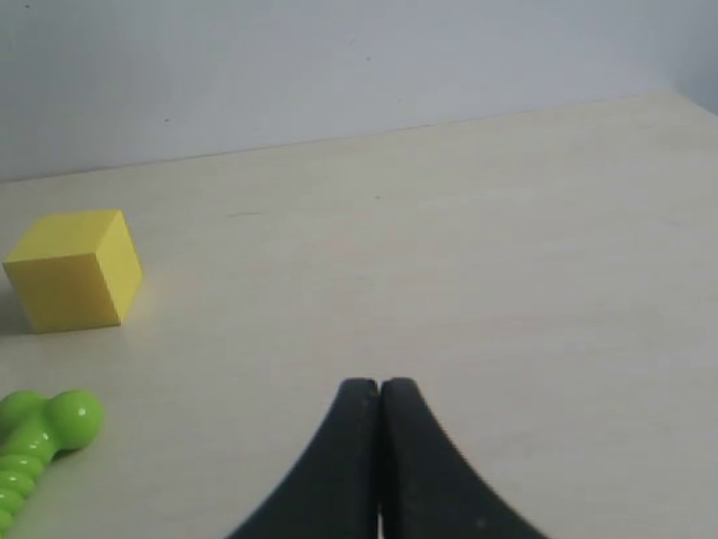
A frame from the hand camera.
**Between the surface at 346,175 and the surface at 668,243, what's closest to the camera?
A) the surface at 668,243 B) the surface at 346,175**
A)

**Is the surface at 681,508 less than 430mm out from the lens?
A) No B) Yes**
B)

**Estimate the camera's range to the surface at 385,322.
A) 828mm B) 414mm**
B)

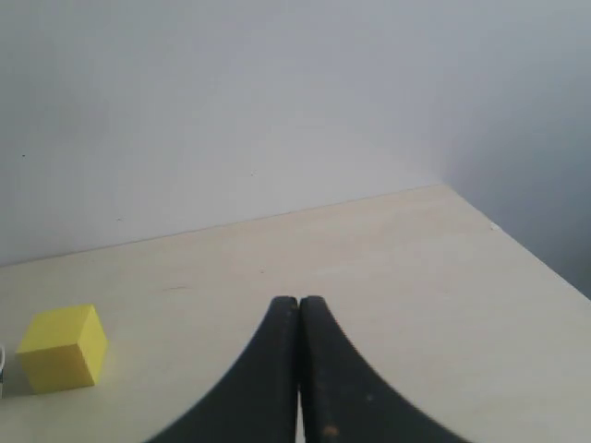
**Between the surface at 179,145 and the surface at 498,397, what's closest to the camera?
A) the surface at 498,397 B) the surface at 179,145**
A)

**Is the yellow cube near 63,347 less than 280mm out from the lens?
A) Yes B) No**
B)

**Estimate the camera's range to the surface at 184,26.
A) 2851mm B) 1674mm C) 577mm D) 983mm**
C)

